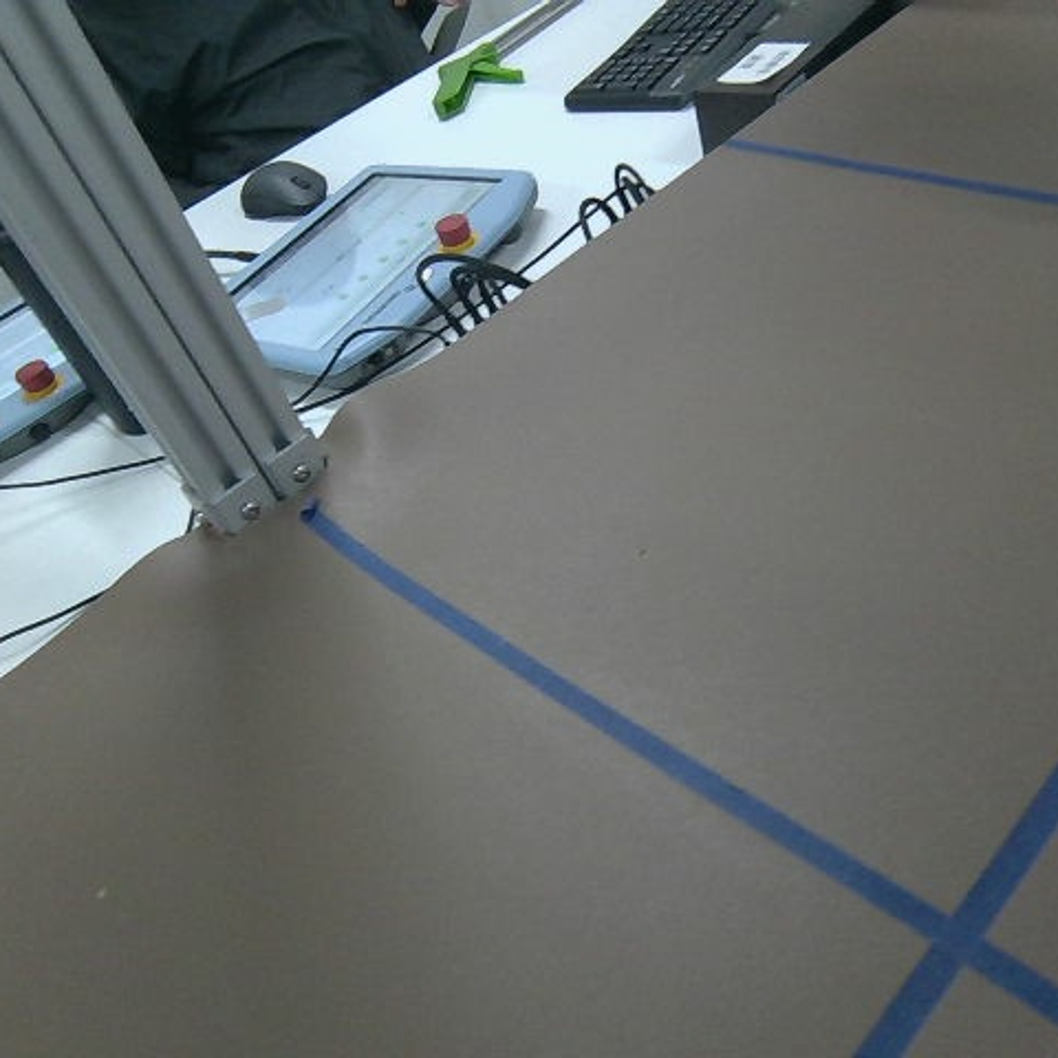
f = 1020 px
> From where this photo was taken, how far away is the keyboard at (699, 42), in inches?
roughly 40.8 inches
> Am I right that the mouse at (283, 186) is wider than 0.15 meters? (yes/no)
no
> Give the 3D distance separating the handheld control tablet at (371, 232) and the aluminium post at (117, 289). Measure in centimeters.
roughly 46.6 centimeters
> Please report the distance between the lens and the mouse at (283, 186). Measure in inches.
roughly 39.5 inches
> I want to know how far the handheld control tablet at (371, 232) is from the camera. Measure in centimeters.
roughly 88.3 centimeters
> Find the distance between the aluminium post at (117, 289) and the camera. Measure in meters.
roughly 0.444 meters
